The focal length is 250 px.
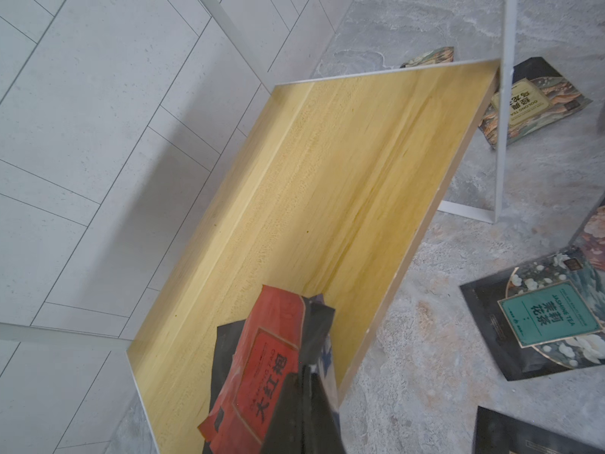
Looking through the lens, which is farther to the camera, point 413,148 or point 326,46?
point 326,46

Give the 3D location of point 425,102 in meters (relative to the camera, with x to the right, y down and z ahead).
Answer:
(0.070, -0.065, 0.145)

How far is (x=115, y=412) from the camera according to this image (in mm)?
499

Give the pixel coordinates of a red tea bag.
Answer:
[262, 365]

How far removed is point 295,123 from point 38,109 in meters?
0.361

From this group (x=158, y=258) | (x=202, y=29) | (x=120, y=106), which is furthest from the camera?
(x=158, y=258)

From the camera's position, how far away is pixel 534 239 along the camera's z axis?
0.730 ft

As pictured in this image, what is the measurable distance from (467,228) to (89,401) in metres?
0.691

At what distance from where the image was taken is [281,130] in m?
0.218

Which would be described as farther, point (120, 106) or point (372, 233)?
point (120, 106)

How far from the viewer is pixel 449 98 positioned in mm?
139

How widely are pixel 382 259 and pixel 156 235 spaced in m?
0.457

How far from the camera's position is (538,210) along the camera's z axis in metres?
0.230

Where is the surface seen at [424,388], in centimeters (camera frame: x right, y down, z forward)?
(11.2, 13.8, 22.4)

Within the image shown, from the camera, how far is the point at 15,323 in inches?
15.26

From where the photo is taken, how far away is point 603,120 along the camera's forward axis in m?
0.230

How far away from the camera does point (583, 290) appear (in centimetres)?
19.2

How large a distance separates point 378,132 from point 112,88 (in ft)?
1.333
